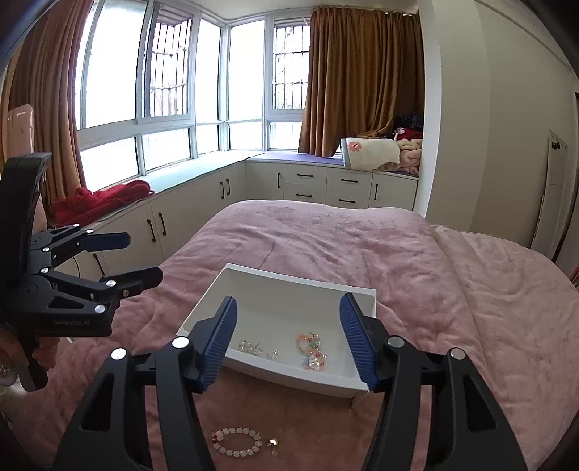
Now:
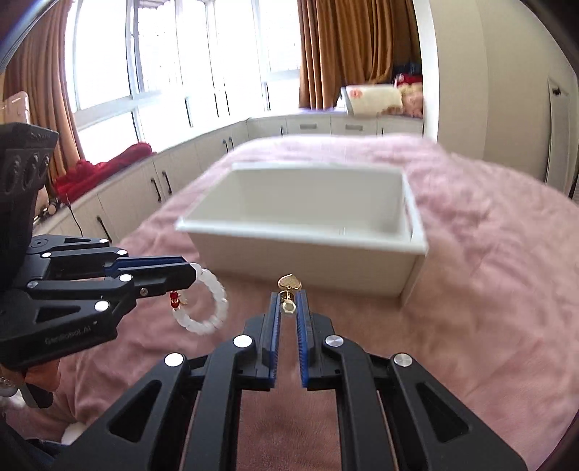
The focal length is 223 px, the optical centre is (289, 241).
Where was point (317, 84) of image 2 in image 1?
[319, 129]
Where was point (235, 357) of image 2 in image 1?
on the gripper
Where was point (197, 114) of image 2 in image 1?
[198, 146]
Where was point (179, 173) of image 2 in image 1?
[175, 214]
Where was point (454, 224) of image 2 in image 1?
[416, 332]
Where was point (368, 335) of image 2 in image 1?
[320, 427]
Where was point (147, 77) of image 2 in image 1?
[154, 101]
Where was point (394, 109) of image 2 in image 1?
[390, 165]
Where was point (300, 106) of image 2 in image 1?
[300, 151]
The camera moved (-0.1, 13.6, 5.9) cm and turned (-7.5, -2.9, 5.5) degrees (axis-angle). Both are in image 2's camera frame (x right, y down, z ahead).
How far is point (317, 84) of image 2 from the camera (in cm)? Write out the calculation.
Same point in image 1: (319, 129)
Lens distortion: too large to triangulate
Depth ≈ 166.3 cm
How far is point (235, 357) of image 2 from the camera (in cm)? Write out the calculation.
Same point in image 1: it moves with the camera, so can't triangulate
Depth ≈ 7.0 cm
